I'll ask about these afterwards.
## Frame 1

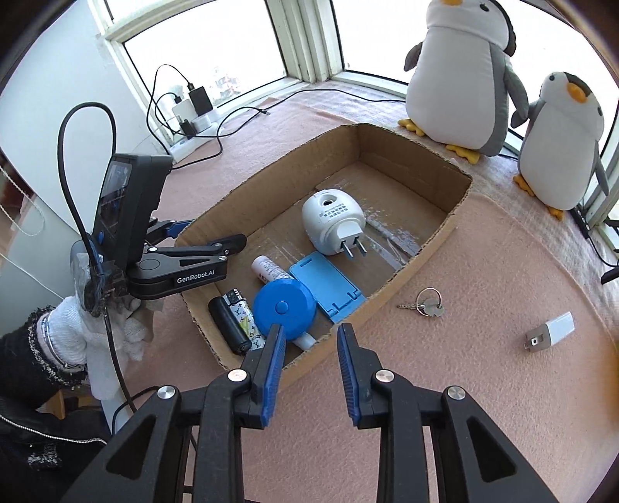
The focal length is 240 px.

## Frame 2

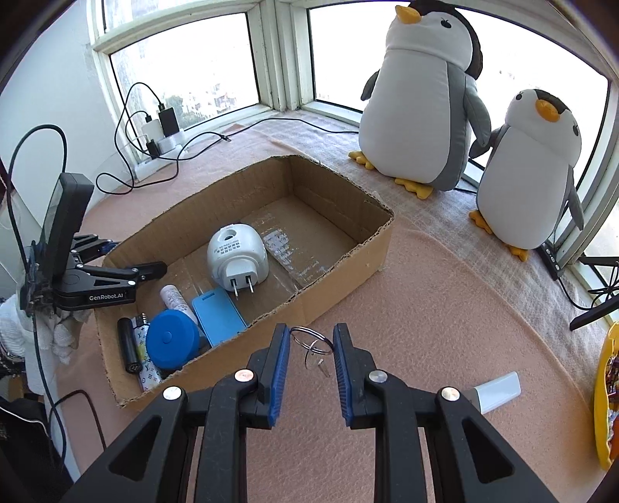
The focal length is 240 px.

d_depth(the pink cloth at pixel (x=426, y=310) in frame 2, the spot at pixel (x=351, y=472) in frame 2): 0.074m
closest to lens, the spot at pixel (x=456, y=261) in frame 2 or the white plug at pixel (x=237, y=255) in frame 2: The white plug at pixel (x=237, y=255) in frame 2
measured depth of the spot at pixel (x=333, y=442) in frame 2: 0.143m
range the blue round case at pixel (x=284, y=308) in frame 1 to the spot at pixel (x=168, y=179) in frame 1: 0.404m
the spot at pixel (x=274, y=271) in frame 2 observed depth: 0.230m
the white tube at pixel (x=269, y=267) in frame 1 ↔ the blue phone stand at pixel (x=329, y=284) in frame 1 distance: 0.056m
